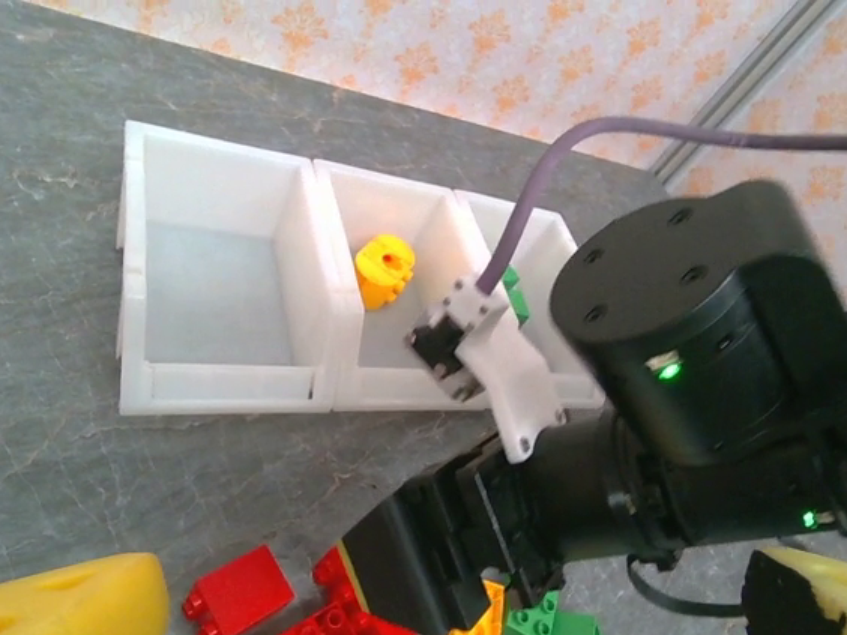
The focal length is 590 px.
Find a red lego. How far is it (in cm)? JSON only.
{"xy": [248, 589], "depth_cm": 28.9}
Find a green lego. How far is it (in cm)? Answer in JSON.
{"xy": [529, 629], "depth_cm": 36.2}
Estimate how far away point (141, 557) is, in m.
0.091
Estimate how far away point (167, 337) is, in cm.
37.9
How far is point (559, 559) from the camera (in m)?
0.237
